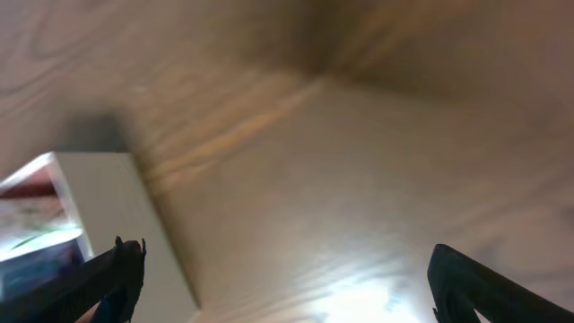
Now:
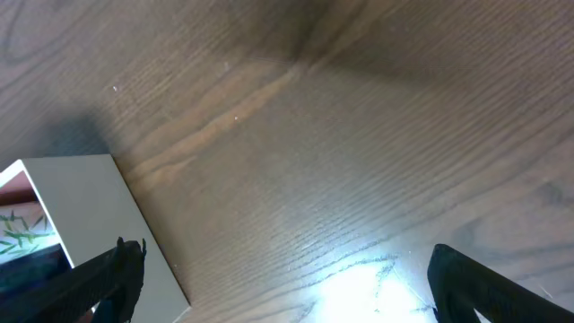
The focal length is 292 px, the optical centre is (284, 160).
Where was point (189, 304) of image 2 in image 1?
[199, 308]
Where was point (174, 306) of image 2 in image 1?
[184, 309]
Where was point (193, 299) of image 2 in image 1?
[203, 303]
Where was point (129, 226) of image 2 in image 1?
[143, 226]
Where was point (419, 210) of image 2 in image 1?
[438, 226]
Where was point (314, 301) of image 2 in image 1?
[326, 312]
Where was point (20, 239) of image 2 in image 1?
[36, 232]
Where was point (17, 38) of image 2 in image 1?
[47, 35]
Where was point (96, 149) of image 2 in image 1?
[116, 147]
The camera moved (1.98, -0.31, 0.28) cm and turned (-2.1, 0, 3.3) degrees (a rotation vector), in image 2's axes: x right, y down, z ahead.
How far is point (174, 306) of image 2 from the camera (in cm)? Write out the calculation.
Match in image 1: (184, 309)
Lens distortion: small
With the camera's turn undone = (184, 309) rotated by (2.1, 0, -3.3) degrees = (194, 301)
Disparity in x = 194 - 174 = 20 px
Pixels from centre = 194 - 284 = -90 px
Depth = (focal length * move right - pixels from centre * move ahead) / disparity = (292 * 1.98 - (-90) * 0.28) / 20 = (578.16 - (-25.2)) / 20 = 603.36 / 20 = 30.2 cm
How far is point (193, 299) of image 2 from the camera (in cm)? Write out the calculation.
Match in image 1: (203, 303)
Lens distortion: small
With the camera's turn undone = (203, 303) rotated by (2.1, 0, -3.3) degrees = (212, 294)
Disparity in x = 212 - 193 = 19 px
Pixels from centre = 212 - 284 = -72 px
Depth = (focal length * move right - pixels from centre * move ahead) / disparity = (292 * 1.98 - (-72) * 0.28) / 19 = (578.16 - (-20.16)) / 19 = 598.32 / 19 = 31.5 cm
